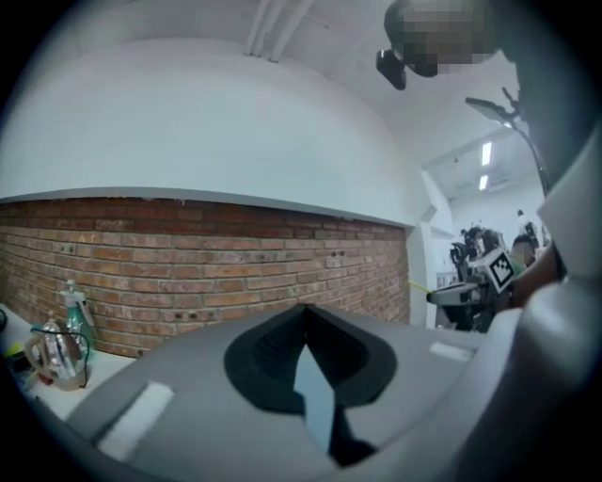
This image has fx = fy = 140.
Is it the case that the spot at pixel (359, 275) lies farther from the camera than the spot at pixel (398, 209)? True or false?
Answer: False.
At what distance from the camera does the spot at pixel (389, 258) appear in centimetres?
Answer: Roughly 114.3 cm.
Distance of the spot at pixel (192, 305) from the lens in centimetres?
Answer: Roughly 43.9 cm.
Tell me the distance between the spot at pixel (216, 304) and the spot at pixel (389, 258). Give it in centimetres.
Answer: Roughly 129.4 cm.
Estimate depth: the spot at pixel (188, 289). Give it in centimetres.
Answer: Roughly 44.4 cm.
